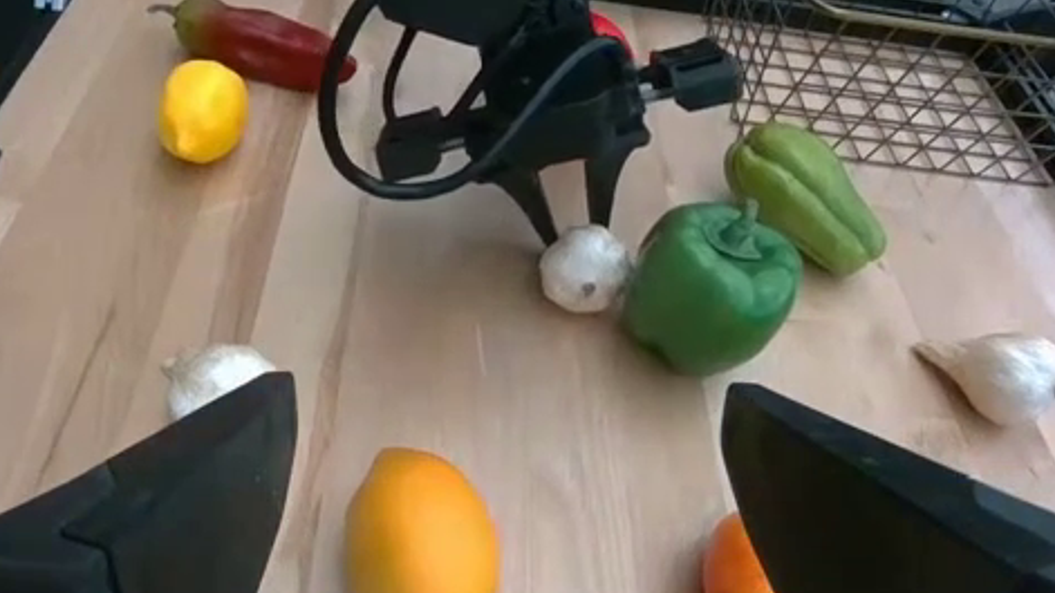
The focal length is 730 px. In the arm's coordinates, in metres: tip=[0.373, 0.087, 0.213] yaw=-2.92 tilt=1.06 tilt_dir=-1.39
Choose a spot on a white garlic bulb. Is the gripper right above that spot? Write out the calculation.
White garlic bulb: at (209, 370)
Where the gripper would land: below the image
Gap right in the image ≈ -0.101 m
Gap up in the image ≈ 0.110 m
Image right, in the arm's axes = (cos(yaw), sin(yaw)) = (cos(-2.92), sin(-2.92)) = (-0.976, -0.220)
Image up, in the arm's axes = (-sin(yaw), cos(yaw)) = (0.220, -0.976)
Move = gap right × image right + gap up × image up = -0.101 × (-0.976, -0.220) + 0.110 × (0.220, -0.976) = (0.123, -0.085) m
Goal = tip + move = (0.373, 0.087) + (0.123, -0.085) = (0.496, 0.002) m
Length of the move = √(0.123² + (-0.085)²) = 0.150 m
Lined up (within 0.02 m)? 0.150 ≥ 0.02, so no
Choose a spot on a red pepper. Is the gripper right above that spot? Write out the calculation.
Red pepper: at (269, 45)
Where the gripper would land: below the image
Gap right in the image ≈ -0.117 m
Gap up in the image ≈ 0.359 m
Image right, in the arm's axes = (cos(yaw), sin(yaw)) = (cos(-2.92), sin(-2.92)) = (-0.976, -0.220)
Image up, in the arm's axes = (-sin(yaw), cos(yaw)) = (0.220, -0.976)
Move = gap right × image right + gap up × image up = -0.117 × (-0.976, -0.220) + 0.359 × (0.220, -0.976) = (0.193, -0.325) m
Goal = tip + move = (0.373, 0.087) + (0.193, -0.325) = (0.566, -0.238) m
Length of the move = √(0.193² + (-0.325)²) = 0.378 m
Lined up (within 0.02 m)? 0.378 ≥ 0.02, so no
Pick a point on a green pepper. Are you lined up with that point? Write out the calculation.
Green pepper: at (717, 274)
Where the gripper would land: below the image
Gap right in the image ≈ 0.118 m
Gap up in the image ≈ 0.156 m
Image right, in the arm's axes = (cos(yaw), sin(yaw)) = (cos(-2.92), sin(-2.92)) = (-0.976, -0.220)
Image up, in the arm's axes = (-sin(yaw), cos(yaw)) = (0.220, -0.976)
Move = gap right × image right + gap up × image up = 0.118 × (-0.976, -0.220) + 0.156 × (0.220, -0.976) = (-0.081, -0.178) m
Goal = tip + move = (0.373, 0.087) + (-0.081, -0.178) = (0.292, -0.091) m
Length of the move = √((-0.081)² + (-0.178)²) = 0.196 m
Lined up (within 0.02 m)? 0.196 ≥ 0.02, so no
